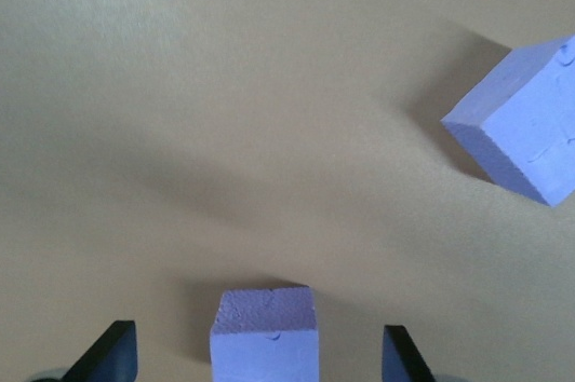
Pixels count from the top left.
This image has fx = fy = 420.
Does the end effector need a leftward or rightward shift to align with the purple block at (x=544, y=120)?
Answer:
Right
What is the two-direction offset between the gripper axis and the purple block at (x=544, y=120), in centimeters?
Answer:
13.6 cm right / 9.1 cm up
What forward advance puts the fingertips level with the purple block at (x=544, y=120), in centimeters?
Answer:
4.8 cm
